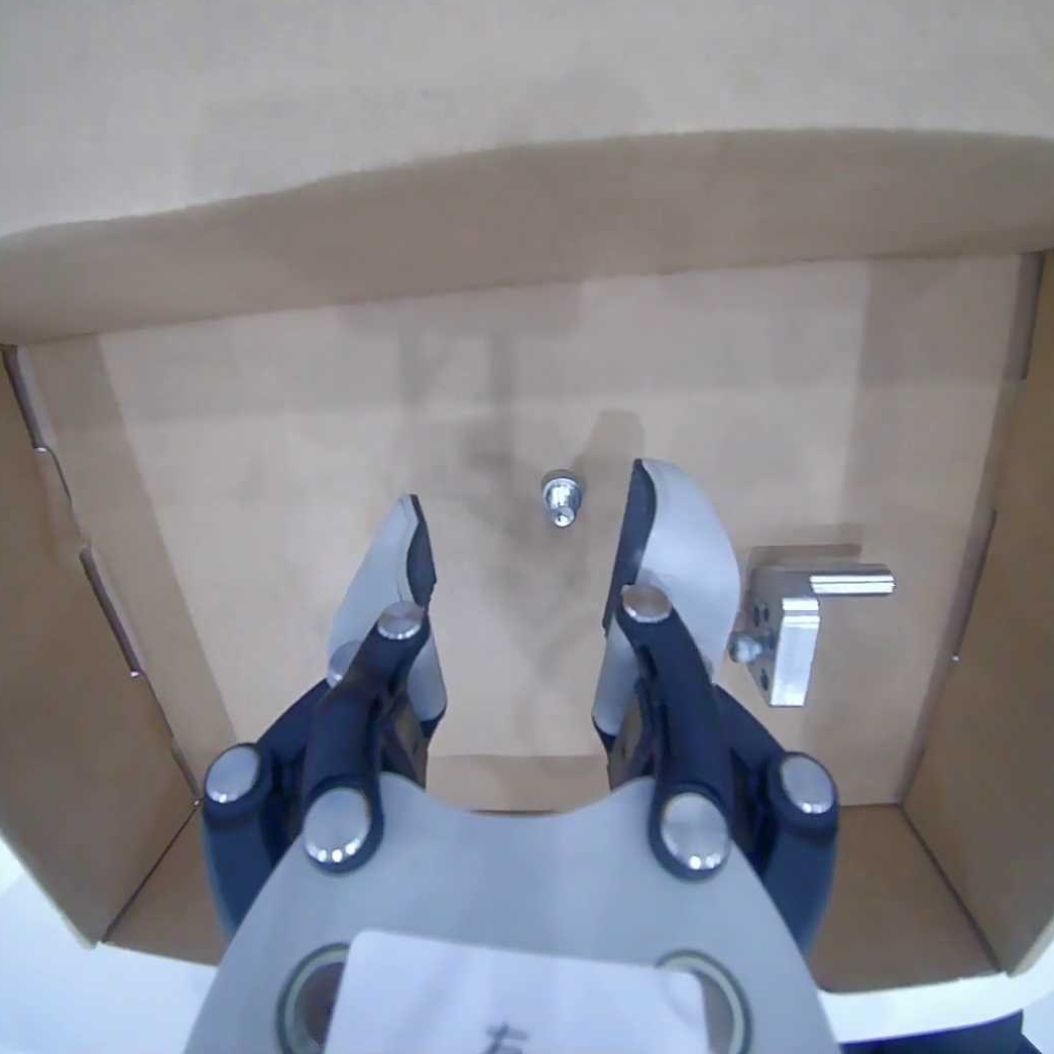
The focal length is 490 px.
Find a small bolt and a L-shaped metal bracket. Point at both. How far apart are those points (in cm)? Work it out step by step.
Small bolt: pixel (561, 500), depth: about 14.4 cm
L-shaped metal bracket: pixel (793, 626), depth: about 13.4 cm
Difference in the image plane: about 7.2 cm
Depth difference = 14.4 - 13.4 = 1.0 cm
Distance = sqrt(difference in the image plane^2 + depth difference^2) = sqrt(7.2^2 + 1.0^2) = 7.3 cm
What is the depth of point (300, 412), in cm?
14.3
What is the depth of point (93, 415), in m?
0.147
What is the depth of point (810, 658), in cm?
13.6
